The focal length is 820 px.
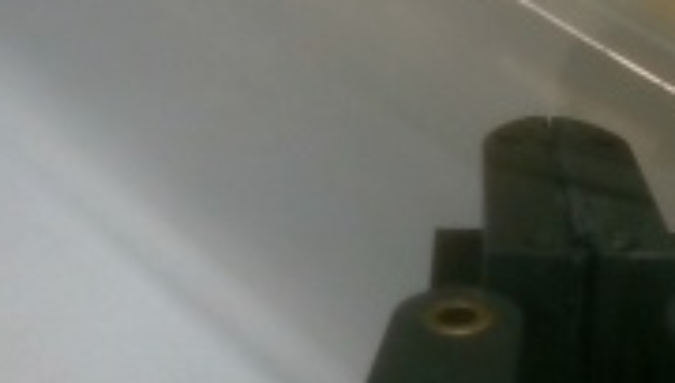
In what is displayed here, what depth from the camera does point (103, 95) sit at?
0.619ft

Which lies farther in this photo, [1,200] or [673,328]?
[1,200]

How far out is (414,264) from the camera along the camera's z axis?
0.163m

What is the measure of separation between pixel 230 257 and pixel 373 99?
4.6cm

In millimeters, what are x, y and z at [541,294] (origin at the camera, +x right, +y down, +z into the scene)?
(19, 10, 75)

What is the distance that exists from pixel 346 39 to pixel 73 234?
0.068m

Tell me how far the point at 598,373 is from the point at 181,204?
4.53 inches

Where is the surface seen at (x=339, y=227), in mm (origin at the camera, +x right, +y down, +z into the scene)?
(1, 7, 168)

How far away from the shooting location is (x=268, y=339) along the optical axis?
6.24 inches

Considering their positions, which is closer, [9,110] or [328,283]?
[328,283]

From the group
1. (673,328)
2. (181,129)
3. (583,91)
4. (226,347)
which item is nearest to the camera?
(673,328)

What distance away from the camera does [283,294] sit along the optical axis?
16.2 cm

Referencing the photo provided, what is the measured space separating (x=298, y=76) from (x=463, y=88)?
0.176 ft

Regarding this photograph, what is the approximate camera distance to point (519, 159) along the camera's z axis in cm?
9.1

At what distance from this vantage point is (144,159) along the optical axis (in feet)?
0.590

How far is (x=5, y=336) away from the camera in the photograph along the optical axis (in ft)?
0.539

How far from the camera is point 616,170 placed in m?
0.086

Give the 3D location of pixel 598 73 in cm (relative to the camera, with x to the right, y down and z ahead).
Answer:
(3.3, -1.5, 9.8)

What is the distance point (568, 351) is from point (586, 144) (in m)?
0.028

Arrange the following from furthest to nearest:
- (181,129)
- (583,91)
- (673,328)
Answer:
(181,129) → (583,91) → (673,328)

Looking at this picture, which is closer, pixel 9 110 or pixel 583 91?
pixel 583 91

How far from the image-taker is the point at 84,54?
195mm

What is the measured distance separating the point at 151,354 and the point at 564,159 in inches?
3.82
